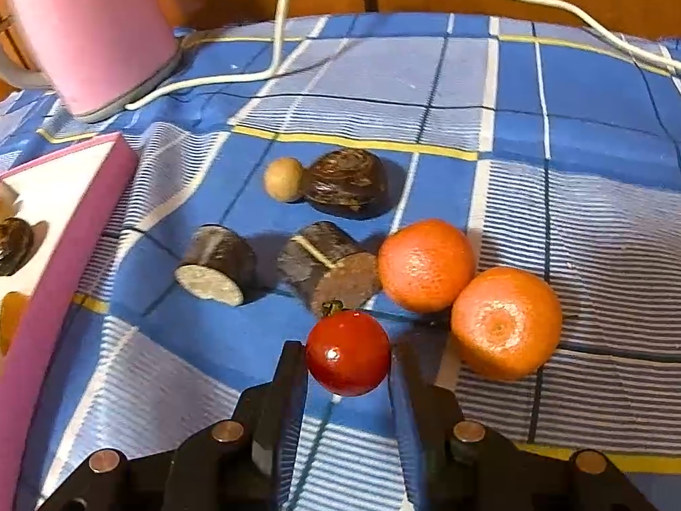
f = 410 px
[request] Does the small red tomato surpass 1cm in width? Reply YES or NO.
[reply] YES
[request] Depth to the blue checked cloth at (x=583, y=171), please. Tell me briefly.
[reply] About 20.5cm.
[request] whats closer to the camera the small red tomato or the pink kettle
Answer in a sentence.
[reply] The closer one is the small red tomato.
